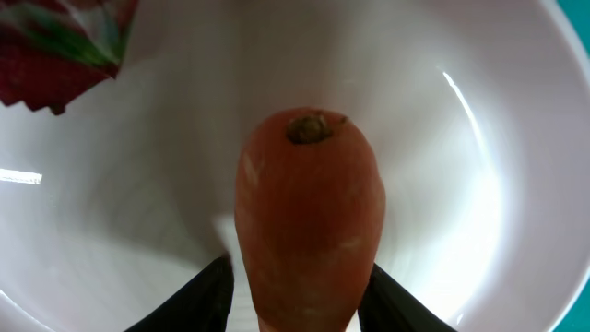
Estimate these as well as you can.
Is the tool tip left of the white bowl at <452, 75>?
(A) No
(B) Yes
(B) Yes
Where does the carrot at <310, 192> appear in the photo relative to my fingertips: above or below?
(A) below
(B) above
(B) above
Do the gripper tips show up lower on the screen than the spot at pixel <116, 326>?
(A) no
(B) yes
(A) no
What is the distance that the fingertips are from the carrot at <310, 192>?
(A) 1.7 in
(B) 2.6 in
(A) 1.7 in
